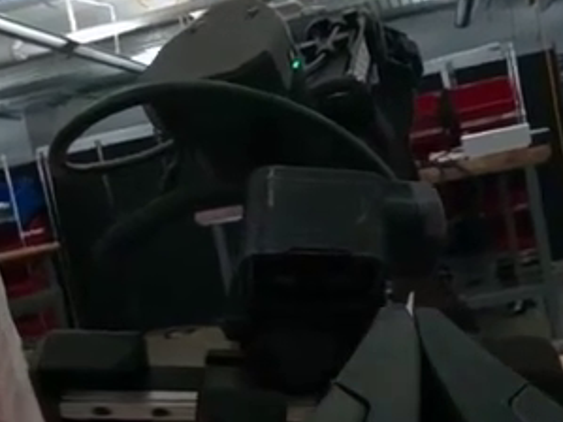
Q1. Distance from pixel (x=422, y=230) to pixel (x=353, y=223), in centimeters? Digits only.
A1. 2.5

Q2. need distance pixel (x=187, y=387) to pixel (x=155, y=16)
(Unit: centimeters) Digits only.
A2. 529.6

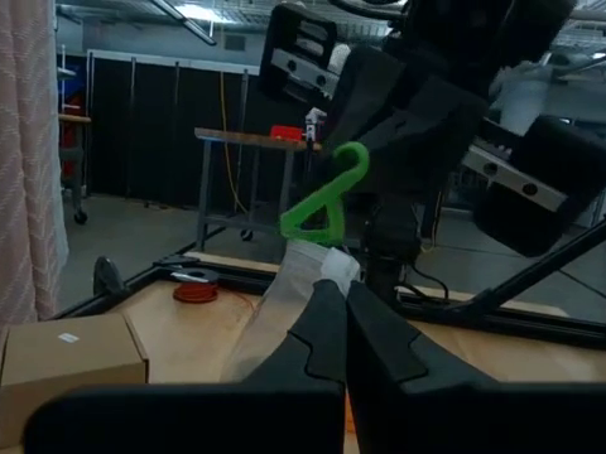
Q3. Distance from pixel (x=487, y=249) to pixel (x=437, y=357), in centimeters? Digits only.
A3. 457.3

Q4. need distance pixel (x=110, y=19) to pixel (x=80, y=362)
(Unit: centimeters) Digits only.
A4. 599.4

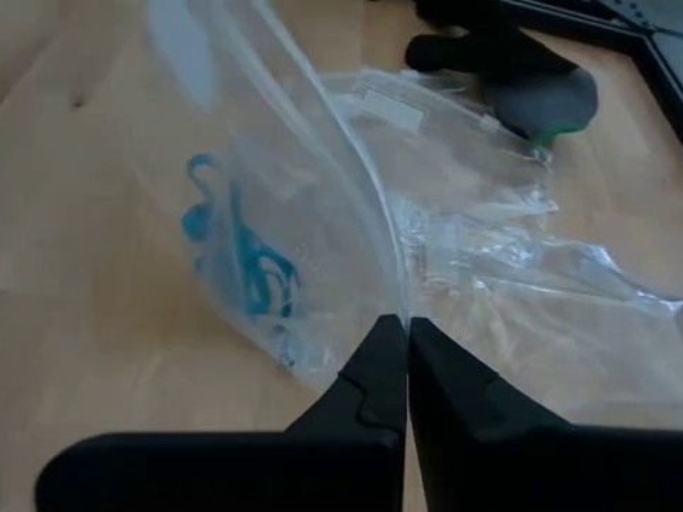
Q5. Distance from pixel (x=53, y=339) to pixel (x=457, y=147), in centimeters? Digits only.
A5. 27.4

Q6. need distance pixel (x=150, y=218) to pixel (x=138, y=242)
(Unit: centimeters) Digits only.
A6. 1.7

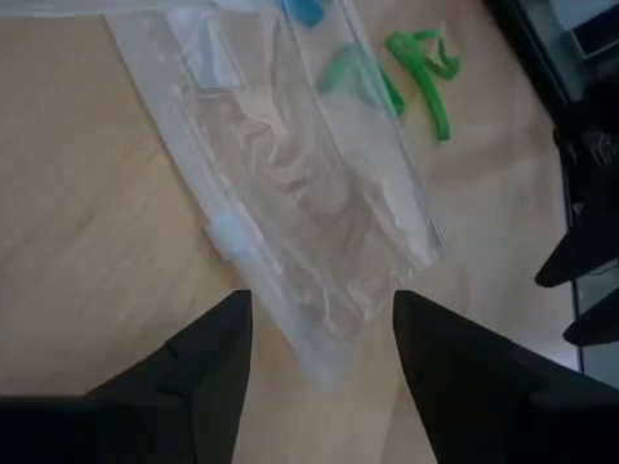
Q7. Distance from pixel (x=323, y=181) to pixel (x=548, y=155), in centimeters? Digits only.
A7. 40.9

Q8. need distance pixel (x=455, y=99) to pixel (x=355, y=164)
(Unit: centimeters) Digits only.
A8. 16.5

